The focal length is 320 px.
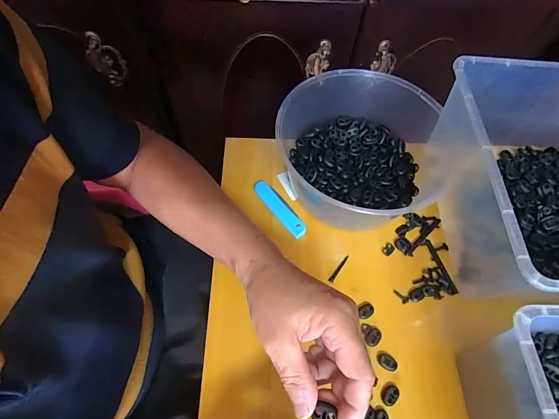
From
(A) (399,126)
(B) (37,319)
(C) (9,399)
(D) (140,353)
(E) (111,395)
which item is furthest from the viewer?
(A) (399,126)

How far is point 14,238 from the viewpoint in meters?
0.208

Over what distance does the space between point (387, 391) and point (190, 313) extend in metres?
0.259

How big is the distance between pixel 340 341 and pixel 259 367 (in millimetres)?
162

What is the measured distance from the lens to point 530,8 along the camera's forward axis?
48.9 centimetres

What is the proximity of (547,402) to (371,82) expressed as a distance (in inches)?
15.68

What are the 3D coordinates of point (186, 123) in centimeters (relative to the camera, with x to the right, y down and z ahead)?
(-20.9, -19.4, 71.5)

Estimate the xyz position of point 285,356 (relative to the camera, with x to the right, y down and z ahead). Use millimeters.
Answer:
(4, 109, 235)

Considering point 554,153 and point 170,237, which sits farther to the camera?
point 554,153

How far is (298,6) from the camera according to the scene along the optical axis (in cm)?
46.5

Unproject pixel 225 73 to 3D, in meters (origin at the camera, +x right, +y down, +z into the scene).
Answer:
(-0.098, -0.249, 0.580)

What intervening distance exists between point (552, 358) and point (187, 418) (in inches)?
15.17

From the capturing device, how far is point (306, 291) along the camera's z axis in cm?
24.5

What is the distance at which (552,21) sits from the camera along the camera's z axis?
0.503 m

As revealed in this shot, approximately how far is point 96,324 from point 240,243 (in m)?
0.158

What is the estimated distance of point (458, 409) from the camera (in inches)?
16.58

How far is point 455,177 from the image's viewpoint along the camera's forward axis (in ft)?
1.613

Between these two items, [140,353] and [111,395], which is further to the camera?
[140,353]

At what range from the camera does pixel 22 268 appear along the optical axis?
215mm

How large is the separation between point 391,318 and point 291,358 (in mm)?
229

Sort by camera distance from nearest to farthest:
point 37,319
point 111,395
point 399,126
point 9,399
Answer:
point 9,399
point 37,319
point 111,395
point 399,126

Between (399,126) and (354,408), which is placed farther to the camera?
(399,126)

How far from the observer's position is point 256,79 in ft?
1.910
